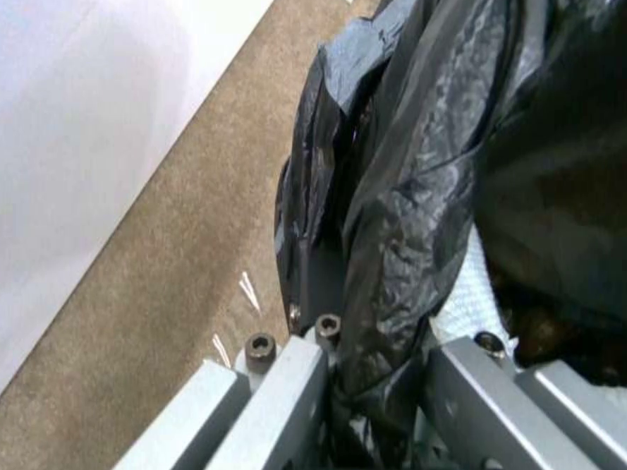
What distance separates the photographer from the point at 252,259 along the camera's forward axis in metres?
0.489

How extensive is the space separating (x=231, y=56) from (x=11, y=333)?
16.38 inches

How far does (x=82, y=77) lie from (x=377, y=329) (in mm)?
347

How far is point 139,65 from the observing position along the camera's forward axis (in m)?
0.393

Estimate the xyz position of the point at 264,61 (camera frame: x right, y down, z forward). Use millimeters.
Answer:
(-85, -228, 606)

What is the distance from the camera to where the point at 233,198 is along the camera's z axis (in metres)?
0.510

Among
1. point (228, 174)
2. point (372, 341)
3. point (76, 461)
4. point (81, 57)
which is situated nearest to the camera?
point (372, 341)

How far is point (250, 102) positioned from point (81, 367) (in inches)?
14.44

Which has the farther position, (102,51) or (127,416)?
(127,416)

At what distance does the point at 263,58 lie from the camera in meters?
0.606

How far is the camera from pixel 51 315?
38.1 centimetres

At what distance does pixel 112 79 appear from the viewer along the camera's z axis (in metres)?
0.355

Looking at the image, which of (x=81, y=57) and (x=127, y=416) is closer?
(x=81, y=57)

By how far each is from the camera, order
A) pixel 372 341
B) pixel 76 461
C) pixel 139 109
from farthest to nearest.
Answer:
pixel 139 109
pixel 76 461
pixel 372 341

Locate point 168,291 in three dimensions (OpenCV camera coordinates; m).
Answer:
(-0.185, 0.054, 0.439)

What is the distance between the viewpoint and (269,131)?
566mm

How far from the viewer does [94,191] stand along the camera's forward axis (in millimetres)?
382

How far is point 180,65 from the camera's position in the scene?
18.81 inches

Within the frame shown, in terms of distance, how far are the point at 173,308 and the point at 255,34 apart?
389 mm

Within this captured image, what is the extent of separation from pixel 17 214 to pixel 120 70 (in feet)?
0.475

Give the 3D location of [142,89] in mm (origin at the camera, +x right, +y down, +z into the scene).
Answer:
(-204, -130, 414)

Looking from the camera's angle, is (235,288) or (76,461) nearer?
(76,461)

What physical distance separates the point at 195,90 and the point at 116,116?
0.166 meters
